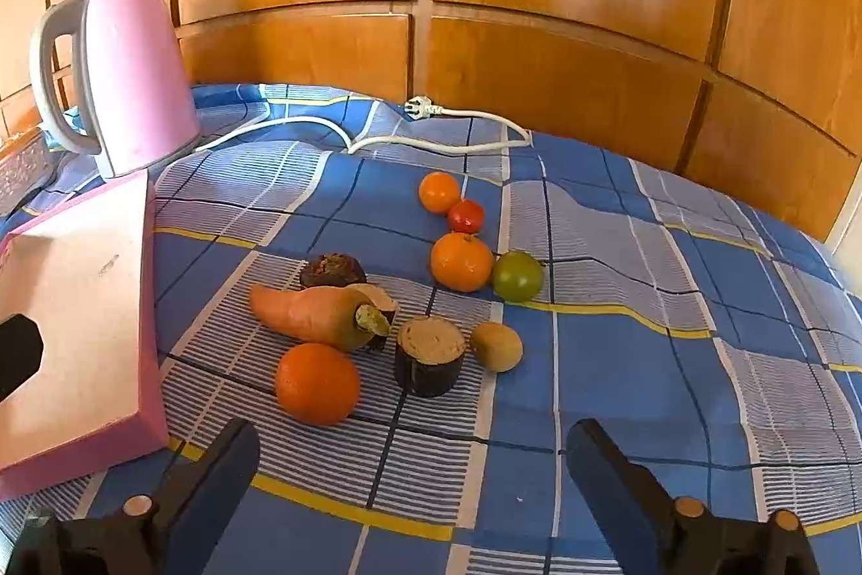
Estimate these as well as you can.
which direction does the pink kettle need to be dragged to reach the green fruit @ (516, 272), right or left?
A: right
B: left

A

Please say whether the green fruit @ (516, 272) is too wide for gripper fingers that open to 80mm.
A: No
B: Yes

A

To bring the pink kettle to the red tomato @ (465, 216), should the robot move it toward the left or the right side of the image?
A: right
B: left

A

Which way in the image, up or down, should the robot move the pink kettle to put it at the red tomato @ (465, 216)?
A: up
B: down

B

